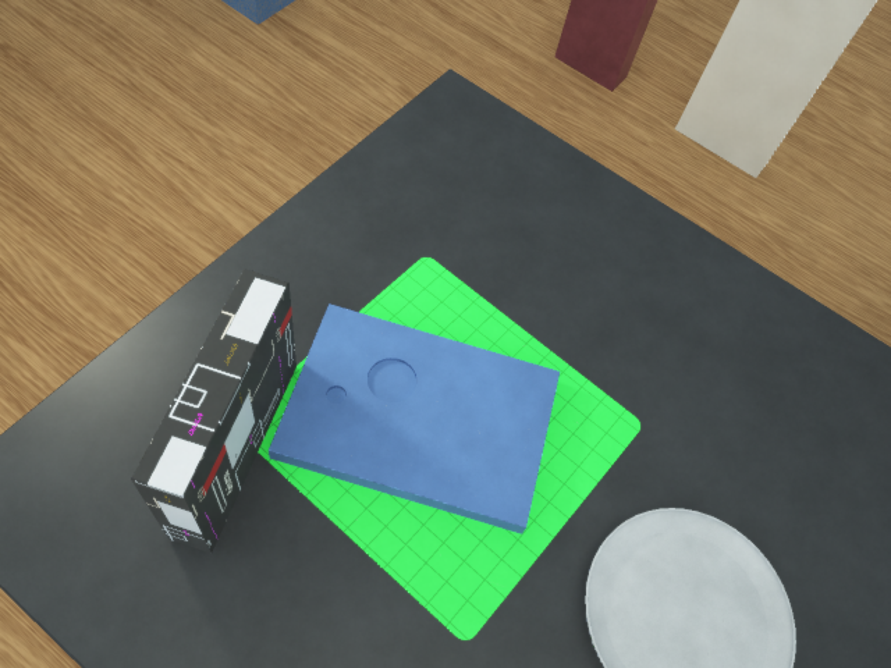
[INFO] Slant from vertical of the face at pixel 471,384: 90°
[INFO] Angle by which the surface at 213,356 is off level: 0°
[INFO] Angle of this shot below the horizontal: 59°
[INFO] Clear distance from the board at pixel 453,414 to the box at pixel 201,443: 9 mm
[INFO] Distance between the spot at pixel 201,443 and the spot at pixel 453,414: 233 mm
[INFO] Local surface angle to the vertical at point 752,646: 90°
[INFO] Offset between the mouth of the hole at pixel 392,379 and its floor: 4 mm
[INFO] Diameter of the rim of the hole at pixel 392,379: 43 mm
